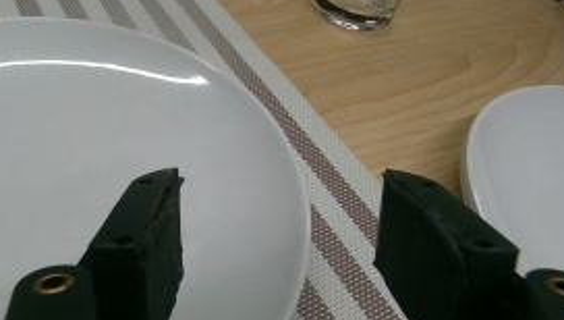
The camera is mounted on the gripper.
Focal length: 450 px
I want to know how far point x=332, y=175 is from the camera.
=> 21.0 cm
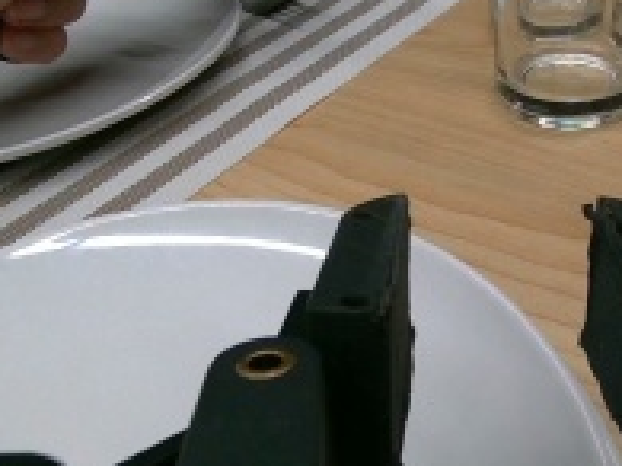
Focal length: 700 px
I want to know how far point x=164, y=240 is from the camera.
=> 20.7 cm
